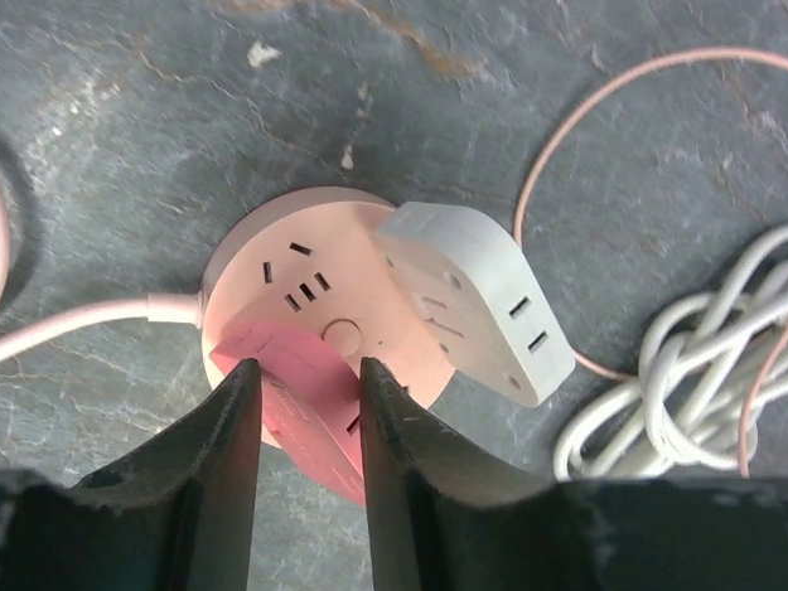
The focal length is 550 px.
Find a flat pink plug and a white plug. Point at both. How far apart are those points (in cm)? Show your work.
Flat pink plug: pixel (308, 403), depth ≈ 13.6 cm
White plug: pixel (472, 295), depth ≈ 13.2 cm
Offset in the image plane ≈ 4.8 cm
Depth offset = 13.6 - 13.2 = 0.4 cm
Straight-line distance = √(offset in the image plane² + depth offset²) = √(4.8² + 0.4²) = 4.8 cm
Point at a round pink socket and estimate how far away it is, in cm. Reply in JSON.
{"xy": [314, 272], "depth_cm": 17.4}
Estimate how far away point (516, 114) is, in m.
0.213
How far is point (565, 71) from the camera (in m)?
0.212
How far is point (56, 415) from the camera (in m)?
0.215
